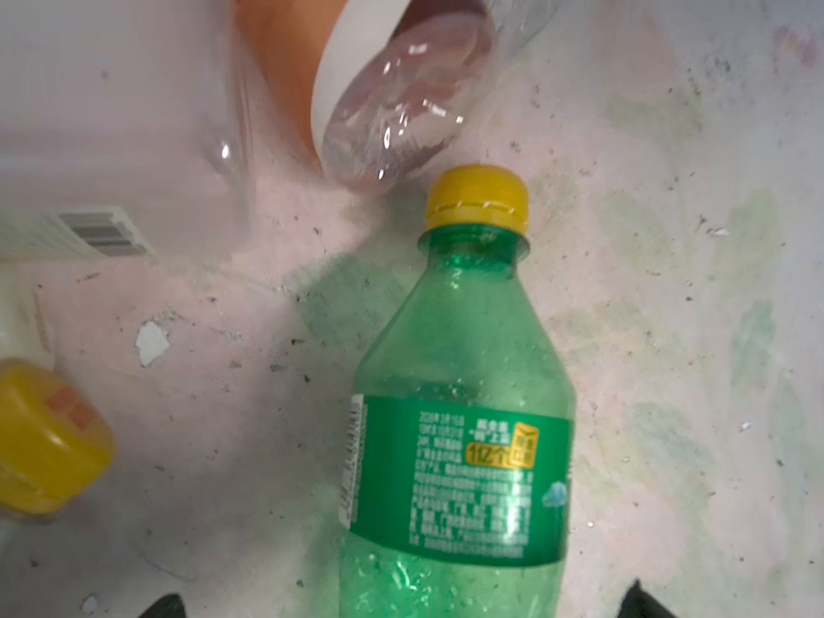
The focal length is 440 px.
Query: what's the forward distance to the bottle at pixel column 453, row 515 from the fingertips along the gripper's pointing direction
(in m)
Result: 0.009 meters
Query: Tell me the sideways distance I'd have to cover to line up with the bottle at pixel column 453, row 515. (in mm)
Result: Right 12 millimeters
